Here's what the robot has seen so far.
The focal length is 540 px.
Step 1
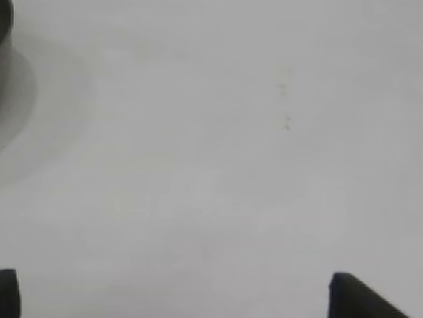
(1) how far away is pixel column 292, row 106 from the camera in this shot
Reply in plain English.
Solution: Roughly 50.5 cm.
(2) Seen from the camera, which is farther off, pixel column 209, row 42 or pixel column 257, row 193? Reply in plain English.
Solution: The farther one is pixel column 209, row 42.
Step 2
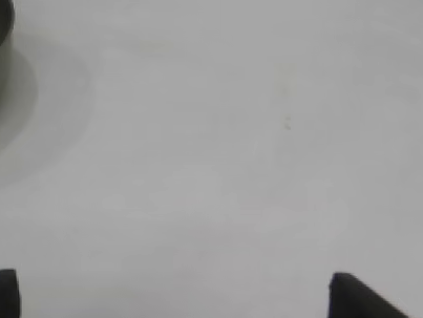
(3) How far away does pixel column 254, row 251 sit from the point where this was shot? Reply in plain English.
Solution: That's 39.7 cm.
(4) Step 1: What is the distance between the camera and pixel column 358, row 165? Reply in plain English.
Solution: Looks like 45.9 cm.
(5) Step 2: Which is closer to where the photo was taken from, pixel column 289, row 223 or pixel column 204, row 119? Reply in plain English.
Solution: Pixel column 289, row 223, I think.
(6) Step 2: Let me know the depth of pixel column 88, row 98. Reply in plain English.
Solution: 49.9 cm, roughly.
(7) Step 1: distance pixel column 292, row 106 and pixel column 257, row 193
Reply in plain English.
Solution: It's about 11.1 cm.
